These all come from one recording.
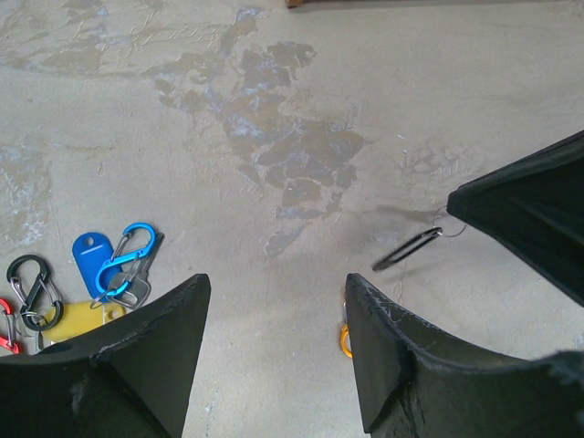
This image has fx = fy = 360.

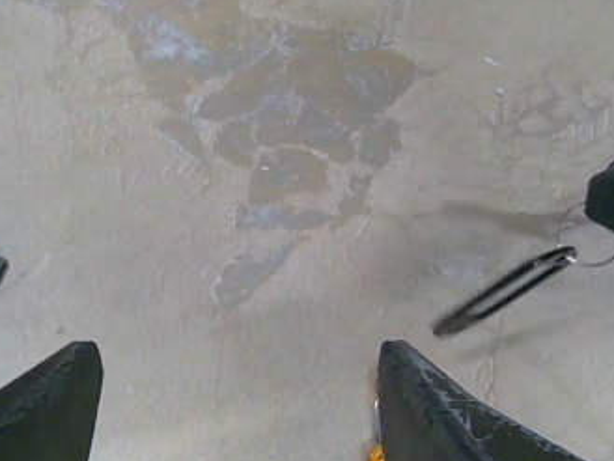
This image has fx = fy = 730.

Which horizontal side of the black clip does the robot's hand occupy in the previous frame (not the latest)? left
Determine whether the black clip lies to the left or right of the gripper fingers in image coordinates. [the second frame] right
